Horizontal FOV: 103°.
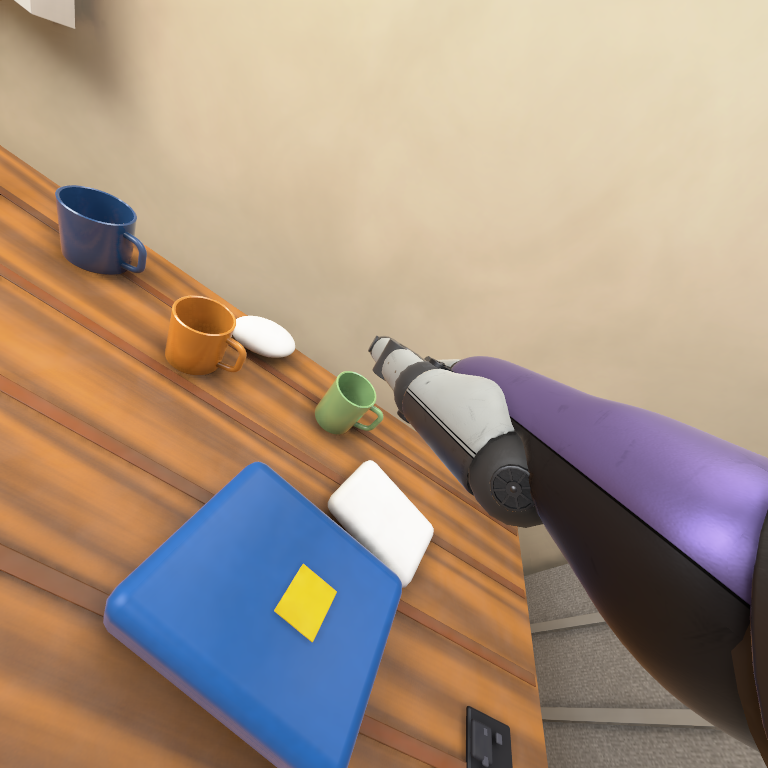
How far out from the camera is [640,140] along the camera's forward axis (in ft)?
1.882

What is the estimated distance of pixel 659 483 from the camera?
75 mm

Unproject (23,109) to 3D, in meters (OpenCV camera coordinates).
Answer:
(-0.934, -0.711, 0.795)

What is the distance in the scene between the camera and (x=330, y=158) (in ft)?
2.304

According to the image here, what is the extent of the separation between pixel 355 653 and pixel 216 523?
0.648 feet

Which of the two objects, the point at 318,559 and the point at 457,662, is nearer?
the point at 318,559

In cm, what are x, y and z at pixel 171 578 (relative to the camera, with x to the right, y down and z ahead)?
(-19.0, 17.4, 27.5)

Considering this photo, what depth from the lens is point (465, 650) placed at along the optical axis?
1.575 ft

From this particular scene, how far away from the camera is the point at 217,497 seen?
34.1 centimetres

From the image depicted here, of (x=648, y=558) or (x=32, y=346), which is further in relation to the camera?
(x=32, y=346)

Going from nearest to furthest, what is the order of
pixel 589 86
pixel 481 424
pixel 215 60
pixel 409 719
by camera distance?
pixel 481 424
pixel 409 719
pixel 589 86
pixel 215 60

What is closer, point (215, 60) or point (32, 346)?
point (32, 346)

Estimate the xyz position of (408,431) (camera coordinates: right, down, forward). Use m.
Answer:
(0.058, 0.113, 0.728)

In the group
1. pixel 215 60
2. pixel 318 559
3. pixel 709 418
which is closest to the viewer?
pixel 318 559

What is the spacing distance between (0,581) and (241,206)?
0.836 m

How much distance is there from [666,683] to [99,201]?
0.794 meters

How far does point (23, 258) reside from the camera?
46.8cm

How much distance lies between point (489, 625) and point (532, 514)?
0.573m

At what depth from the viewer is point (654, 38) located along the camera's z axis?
504mm

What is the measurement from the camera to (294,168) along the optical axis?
73.0cm

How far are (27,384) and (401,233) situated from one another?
717 millimetres

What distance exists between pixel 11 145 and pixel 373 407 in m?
1.275

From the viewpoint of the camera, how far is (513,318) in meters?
0.812
